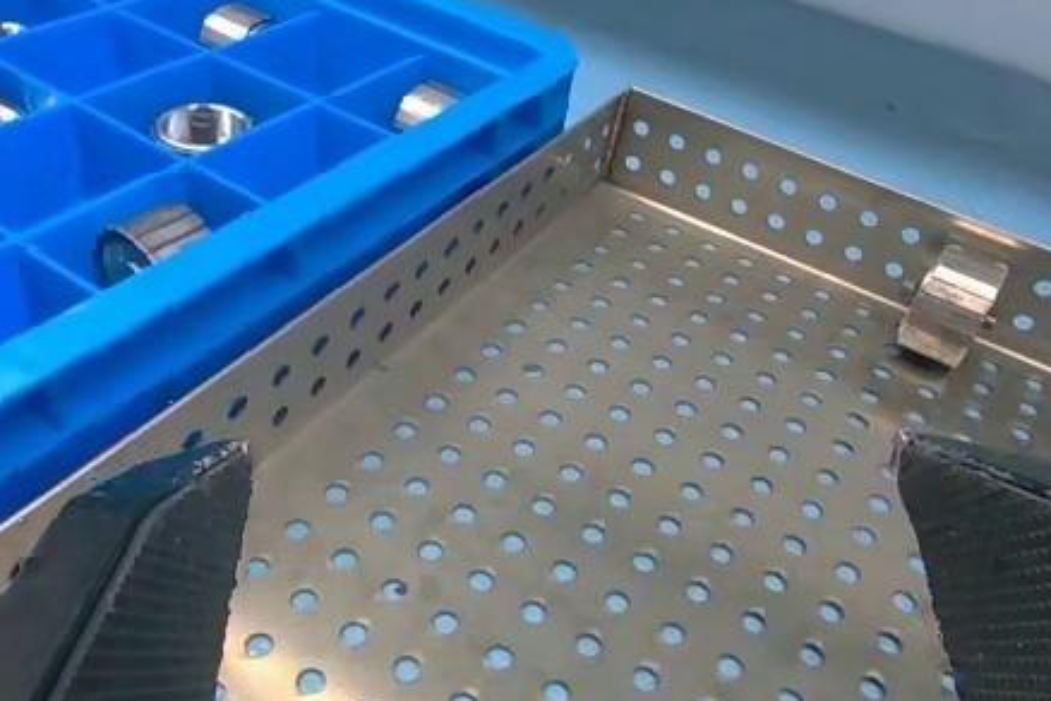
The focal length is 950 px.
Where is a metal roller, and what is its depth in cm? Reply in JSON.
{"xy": [157, 234], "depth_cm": 27.1}
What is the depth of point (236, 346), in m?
0.251
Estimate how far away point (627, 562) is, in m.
0.249
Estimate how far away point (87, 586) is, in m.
0.067
